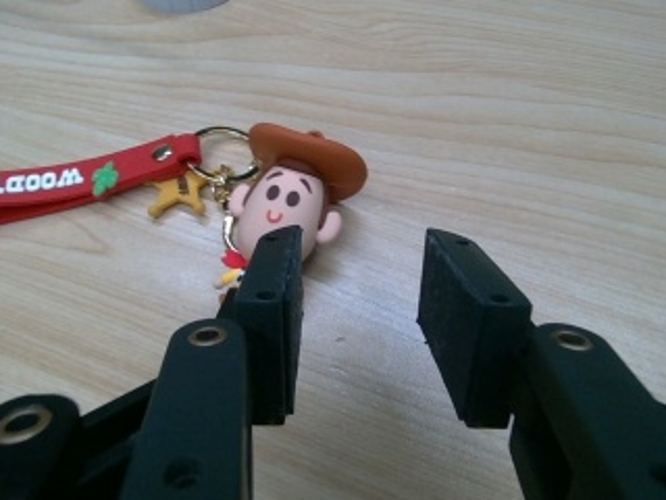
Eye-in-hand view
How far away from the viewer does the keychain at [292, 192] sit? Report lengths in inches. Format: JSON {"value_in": 5.1}
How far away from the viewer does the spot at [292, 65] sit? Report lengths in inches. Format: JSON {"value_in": 8.0}
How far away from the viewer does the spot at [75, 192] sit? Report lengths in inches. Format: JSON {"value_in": 6.2}
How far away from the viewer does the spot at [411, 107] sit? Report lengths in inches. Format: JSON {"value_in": 7.5}
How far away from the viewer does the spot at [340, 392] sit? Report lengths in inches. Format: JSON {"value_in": 5.1}
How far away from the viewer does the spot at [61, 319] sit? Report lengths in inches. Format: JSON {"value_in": 5.5}
